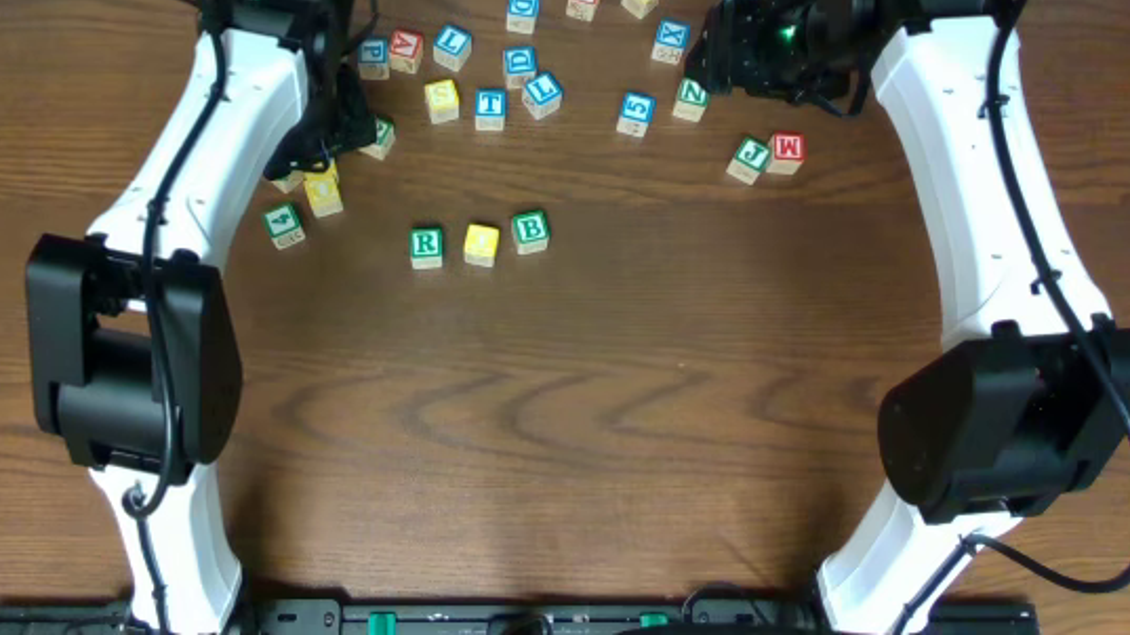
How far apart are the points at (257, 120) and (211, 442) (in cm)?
18.5
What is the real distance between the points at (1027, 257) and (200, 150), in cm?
42.5
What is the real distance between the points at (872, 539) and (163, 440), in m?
0.441
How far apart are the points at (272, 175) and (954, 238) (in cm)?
52.2
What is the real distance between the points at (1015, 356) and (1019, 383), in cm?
1.3
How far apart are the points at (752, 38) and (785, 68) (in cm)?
3.6
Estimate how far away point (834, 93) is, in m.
0.714
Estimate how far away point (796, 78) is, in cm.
68.1
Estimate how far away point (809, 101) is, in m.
0.727
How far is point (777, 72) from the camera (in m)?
0.688
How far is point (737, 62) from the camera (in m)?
0.692
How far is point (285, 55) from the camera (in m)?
0.582
